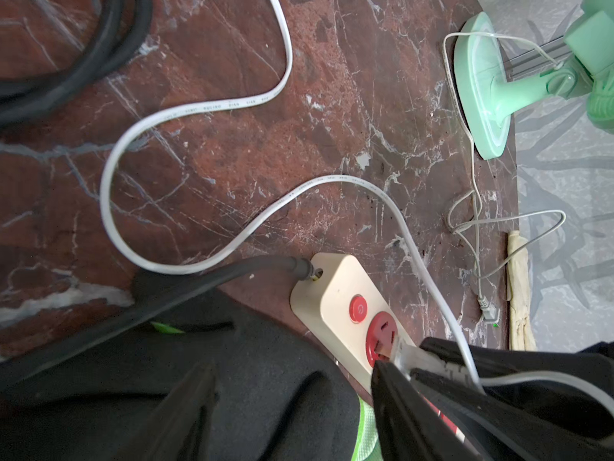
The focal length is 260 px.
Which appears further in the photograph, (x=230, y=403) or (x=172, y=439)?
(x=230, y=403)

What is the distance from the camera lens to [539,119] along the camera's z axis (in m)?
0.650

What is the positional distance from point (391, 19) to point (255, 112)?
218 millimetres

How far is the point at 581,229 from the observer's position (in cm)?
58.4

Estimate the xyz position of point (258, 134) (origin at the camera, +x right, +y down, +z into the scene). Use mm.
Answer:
(-31, -56, 160)

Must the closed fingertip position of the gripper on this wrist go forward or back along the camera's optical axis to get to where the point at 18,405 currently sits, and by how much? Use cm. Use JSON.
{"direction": "back", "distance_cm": 1.7}

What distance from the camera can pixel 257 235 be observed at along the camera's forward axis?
15.6cm

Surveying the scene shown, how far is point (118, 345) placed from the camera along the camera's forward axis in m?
0.096

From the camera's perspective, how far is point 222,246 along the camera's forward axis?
140 mm

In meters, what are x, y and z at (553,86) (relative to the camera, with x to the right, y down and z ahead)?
(0.352, -0.194, 0.390)

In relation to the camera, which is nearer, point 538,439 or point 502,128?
point 538,439

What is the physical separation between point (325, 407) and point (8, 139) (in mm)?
191

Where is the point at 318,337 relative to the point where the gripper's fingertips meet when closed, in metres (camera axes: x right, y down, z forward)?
(0.013, 0.020, 0.085)

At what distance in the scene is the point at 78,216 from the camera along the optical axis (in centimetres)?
10.0

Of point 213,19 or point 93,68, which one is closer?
point 93,68

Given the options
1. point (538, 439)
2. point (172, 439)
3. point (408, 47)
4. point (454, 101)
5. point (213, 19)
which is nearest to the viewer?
point (172, 439)

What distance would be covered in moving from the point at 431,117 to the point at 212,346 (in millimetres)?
341

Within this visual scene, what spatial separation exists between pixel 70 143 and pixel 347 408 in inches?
8.16

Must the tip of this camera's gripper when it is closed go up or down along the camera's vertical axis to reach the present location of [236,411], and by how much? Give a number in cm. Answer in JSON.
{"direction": "down", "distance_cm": 3.3}

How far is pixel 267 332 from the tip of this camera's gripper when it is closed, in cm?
5.4

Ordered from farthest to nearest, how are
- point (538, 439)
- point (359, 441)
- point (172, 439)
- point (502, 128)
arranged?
point (502, 128), point (359, 441), point (538, 439), point (172, 439)

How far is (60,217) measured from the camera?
0.096m

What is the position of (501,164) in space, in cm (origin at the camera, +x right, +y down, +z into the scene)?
(38.3, -12.2, 53.3)

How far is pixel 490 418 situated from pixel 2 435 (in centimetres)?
18.6

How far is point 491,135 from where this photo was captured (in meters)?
0.421

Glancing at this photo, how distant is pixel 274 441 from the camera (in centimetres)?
14.4

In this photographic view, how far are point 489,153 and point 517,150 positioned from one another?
0.341 m
